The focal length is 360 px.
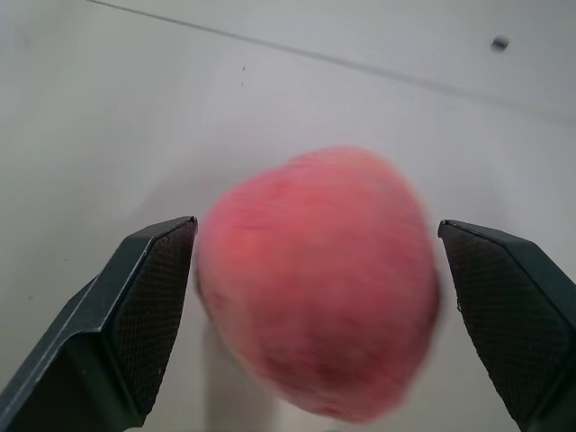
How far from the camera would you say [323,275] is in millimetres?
74

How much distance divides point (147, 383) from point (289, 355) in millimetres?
28

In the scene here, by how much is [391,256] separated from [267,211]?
1.14 inches

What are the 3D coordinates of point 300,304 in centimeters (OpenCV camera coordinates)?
(0.3, 1.8, 7.2)

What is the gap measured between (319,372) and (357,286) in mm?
19

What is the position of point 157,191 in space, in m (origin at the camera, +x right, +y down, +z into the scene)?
(-0.046, -0.009, 0.131)

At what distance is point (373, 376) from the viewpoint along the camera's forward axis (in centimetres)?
7.1

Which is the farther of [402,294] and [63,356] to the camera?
[402,294]

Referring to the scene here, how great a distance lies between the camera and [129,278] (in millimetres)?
65

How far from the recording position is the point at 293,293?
0.238ft

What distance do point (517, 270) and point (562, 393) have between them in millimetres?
22

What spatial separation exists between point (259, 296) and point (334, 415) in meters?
0.03

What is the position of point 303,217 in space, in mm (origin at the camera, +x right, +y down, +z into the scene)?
(4, 1, 77)

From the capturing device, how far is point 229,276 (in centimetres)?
8.0

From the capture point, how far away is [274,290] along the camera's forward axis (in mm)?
73

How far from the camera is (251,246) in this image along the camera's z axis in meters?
0.08

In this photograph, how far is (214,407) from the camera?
0.10m

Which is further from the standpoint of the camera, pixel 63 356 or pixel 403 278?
pixel 403 278

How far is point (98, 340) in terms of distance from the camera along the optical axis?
2.24 inches

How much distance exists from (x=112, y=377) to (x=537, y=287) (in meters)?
0.08
